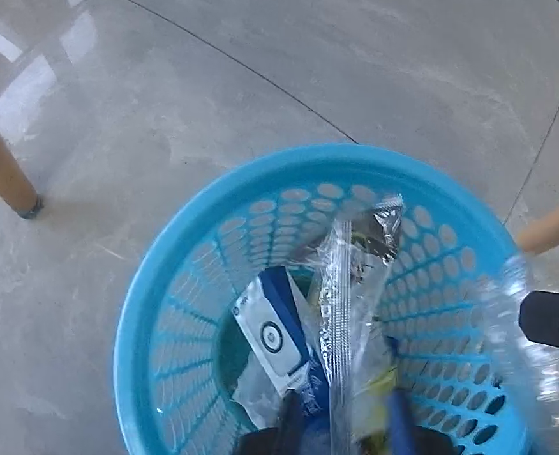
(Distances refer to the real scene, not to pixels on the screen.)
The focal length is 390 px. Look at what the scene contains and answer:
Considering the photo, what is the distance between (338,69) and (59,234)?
435 mm

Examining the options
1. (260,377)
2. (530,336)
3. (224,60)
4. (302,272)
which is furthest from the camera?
(224,60)

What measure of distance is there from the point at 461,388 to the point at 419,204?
0.153 meters

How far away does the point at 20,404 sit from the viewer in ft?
1.222

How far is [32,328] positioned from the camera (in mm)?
401

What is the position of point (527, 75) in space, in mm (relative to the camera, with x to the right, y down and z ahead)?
(453, -322, 612)

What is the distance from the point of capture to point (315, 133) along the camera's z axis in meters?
0.508

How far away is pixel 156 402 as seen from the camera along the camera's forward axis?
0.196m

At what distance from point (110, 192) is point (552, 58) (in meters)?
0.869

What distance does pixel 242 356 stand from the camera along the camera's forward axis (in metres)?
0.417

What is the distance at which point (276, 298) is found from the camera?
14.48 inches

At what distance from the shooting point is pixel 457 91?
0.566m

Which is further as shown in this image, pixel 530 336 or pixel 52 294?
pixel 52 294

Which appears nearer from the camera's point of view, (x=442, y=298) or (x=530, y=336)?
(x=530, y=336)

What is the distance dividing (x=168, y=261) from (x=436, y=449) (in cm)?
16.1

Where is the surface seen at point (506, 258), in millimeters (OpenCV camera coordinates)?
(145, 15, 221)

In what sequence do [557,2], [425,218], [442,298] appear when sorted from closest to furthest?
1. [425,218]
2. [442,298]
3. [557,2]

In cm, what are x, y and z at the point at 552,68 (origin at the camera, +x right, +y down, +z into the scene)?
(54.4, -37.6, 63.8)

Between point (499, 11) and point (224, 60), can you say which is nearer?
point (224, 60)

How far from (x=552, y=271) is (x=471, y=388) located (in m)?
0.376

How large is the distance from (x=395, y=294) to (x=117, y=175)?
359mm

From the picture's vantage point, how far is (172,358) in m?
0.245

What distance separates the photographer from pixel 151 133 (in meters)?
0.484
